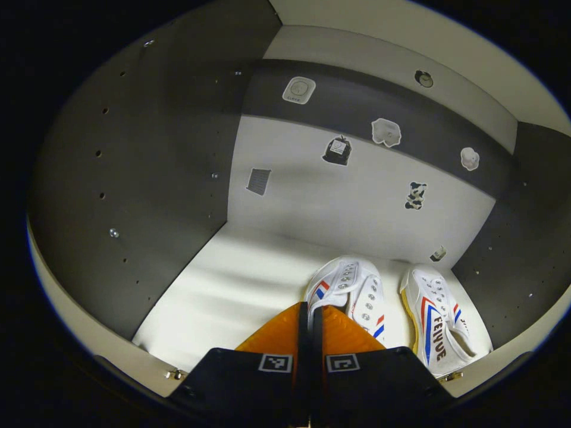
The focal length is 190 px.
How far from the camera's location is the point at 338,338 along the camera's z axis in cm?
8.0

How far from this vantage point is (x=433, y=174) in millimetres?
228

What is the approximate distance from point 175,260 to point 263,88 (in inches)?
11.09

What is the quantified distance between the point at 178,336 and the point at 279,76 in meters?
0.376

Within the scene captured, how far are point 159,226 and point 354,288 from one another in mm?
213

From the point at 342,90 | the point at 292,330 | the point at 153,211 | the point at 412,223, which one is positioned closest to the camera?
the point at 292,330

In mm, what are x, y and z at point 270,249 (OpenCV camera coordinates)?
(-24, 63, 294)

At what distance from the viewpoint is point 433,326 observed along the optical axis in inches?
4.87

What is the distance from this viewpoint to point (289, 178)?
28.2cm

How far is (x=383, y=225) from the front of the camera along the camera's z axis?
288 millimetres

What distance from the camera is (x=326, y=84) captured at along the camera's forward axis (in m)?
0.199

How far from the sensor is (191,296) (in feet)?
0.602

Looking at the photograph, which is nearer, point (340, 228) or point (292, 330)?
point (292, 330)

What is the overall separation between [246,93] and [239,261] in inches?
10.85

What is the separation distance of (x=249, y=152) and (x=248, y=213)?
0.116 metres

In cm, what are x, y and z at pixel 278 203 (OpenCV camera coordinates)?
(-1.1, -1.9, 30.5)

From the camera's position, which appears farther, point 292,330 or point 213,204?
point 213,204

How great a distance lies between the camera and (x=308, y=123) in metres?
0.235

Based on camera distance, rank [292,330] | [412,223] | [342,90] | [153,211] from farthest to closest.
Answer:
[412,223] → [342,90] → [153,211] → [292,330]

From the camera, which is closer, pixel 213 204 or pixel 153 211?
pixel 153 211

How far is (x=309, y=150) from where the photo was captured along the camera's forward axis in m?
0.255

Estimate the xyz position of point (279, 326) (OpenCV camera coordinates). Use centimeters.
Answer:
(-0.6, 7.7, 9.7)

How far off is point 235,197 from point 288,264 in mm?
152
